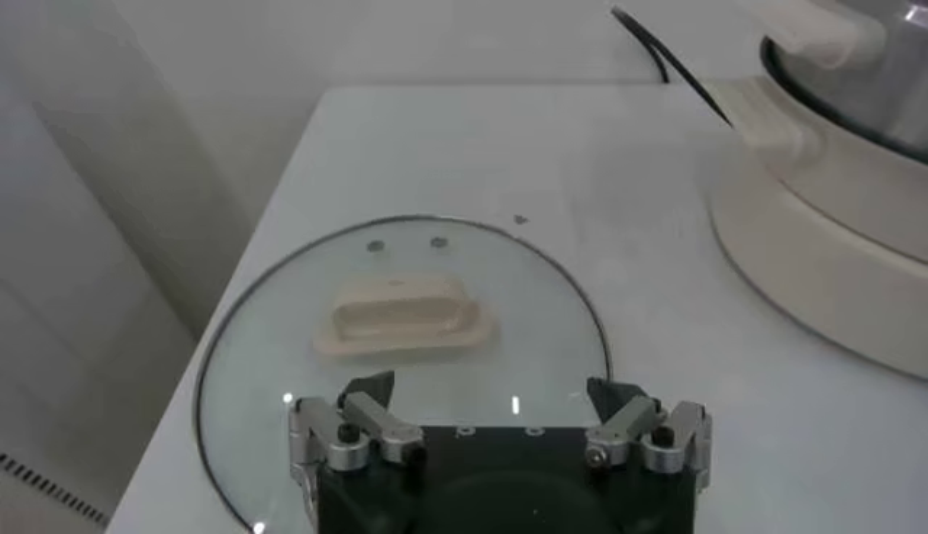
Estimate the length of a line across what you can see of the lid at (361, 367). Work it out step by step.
Real span ~ 28.6 cm
Edges: (195, 430), (577, 286)
Span in pixels = sqrt((577 - 195)**2 + (430 - 286)**2) = 408 px
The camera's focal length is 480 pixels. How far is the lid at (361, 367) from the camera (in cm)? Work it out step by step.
Depth = focal length * real span / span in pixels = 480 * 28.6 / 408 = 33.6 cm
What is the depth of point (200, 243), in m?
0.811
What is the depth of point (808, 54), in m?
0.255
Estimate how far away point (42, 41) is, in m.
0.581
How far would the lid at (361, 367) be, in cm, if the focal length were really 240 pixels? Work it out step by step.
Depth = focal length * real span / span in pixels = 240 * 28.6 / 408 = 16.8 cm
